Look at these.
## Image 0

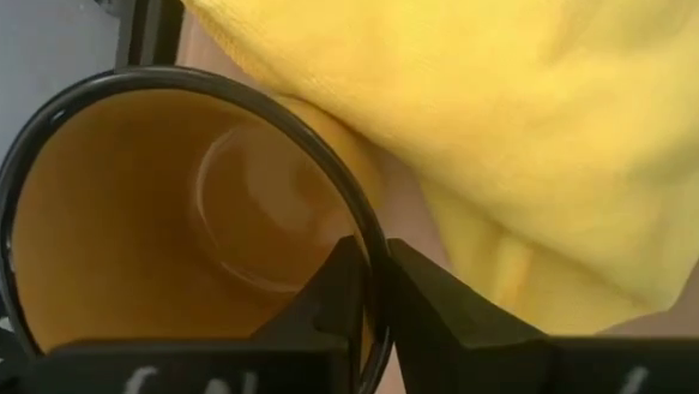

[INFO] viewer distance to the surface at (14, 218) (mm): 104
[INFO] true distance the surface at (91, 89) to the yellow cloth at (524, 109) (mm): 137
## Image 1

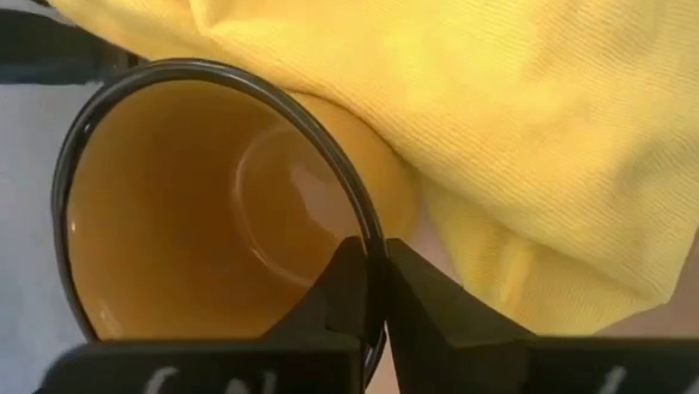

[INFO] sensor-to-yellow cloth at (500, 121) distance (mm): 154
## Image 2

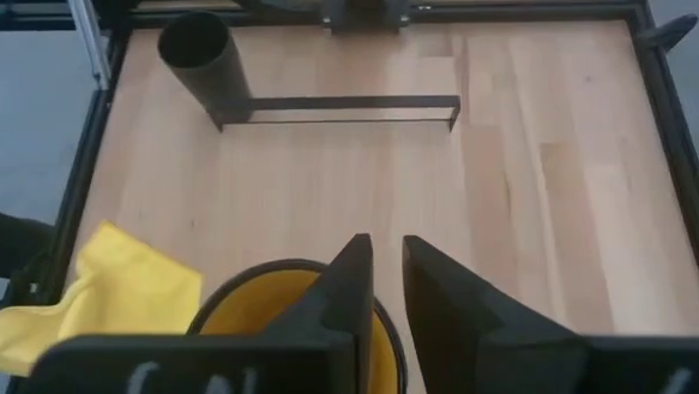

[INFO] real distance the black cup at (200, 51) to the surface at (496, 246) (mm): 403
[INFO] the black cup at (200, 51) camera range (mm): 438
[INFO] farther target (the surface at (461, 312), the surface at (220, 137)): surface at (220, 137)
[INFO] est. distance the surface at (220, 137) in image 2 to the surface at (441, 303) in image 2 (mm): 476
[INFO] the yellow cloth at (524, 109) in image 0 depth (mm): 142
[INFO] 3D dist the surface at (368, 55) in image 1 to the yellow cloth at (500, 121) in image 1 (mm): 59
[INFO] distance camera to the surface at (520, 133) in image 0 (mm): 144
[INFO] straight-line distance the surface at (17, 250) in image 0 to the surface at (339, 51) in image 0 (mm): 118
